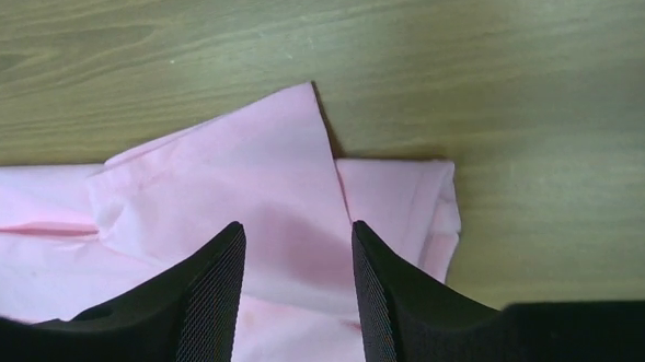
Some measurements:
- how far till the fingertips are even with the pink cloth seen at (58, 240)
Give it in millimetres.
- About 85 millimeters
- Left of the end effector or right of it, where's the pink cloth?
- Left
